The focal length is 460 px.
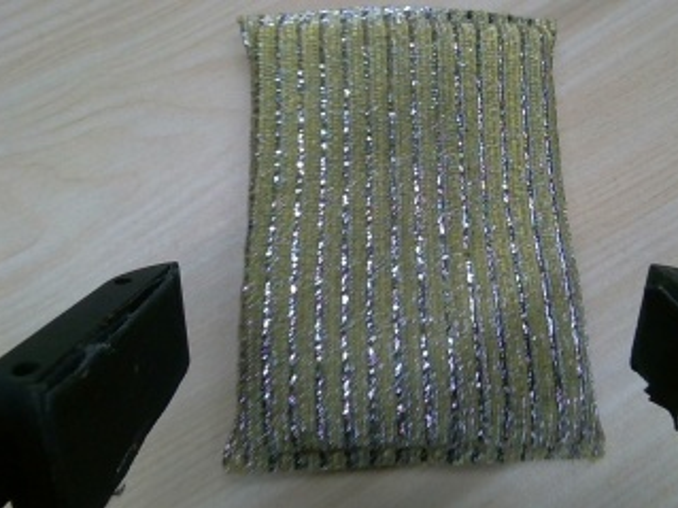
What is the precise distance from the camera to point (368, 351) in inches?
4.91

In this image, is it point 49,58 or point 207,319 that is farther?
point 49,58

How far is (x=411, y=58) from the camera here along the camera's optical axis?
0.478 ft

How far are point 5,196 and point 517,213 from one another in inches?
6.03

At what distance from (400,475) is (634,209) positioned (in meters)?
0.105

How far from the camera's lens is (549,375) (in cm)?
12.1

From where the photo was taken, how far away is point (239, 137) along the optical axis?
0.479 ft

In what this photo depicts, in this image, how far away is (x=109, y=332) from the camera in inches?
2.79

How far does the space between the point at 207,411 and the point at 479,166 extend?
4.11 inches

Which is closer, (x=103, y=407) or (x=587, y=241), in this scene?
(x=103, y=407)

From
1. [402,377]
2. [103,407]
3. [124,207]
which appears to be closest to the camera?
[103,407]

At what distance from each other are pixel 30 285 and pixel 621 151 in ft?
0.599

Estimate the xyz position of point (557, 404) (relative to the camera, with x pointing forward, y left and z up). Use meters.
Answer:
(0.119, -0.059, -0.040)

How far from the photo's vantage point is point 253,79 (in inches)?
5.71

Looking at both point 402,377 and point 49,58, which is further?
point 49,58

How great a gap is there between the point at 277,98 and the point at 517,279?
0.294 feet

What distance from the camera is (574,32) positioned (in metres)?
0.148

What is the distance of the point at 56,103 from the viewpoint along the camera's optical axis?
151mm

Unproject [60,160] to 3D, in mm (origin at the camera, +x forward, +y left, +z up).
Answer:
(147, 85, 29)

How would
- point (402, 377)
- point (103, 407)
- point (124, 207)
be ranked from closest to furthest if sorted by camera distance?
point (103, 407) < point (402, 377) < point (124, 207)

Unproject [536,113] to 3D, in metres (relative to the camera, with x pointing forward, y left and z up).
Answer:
(0.139, -0.061, 0.044)

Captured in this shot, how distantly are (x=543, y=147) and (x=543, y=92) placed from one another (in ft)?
0.062

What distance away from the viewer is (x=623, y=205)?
0.445ft
